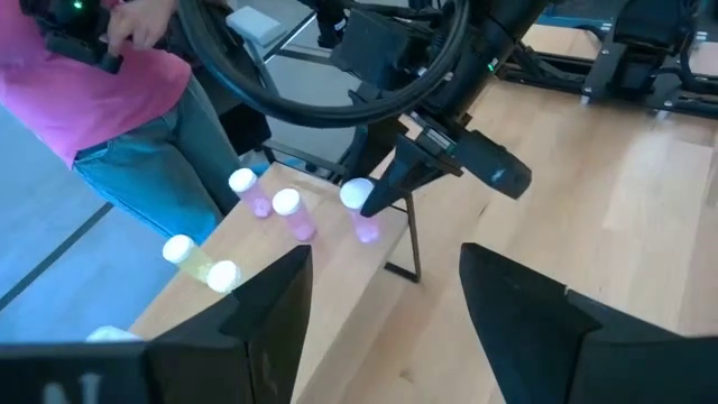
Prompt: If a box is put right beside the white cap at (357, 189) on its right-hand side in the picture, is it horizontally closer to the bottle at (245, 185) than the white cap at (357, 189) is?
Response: no

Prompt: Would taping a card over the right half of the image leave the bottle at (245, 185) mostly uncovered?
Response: yes

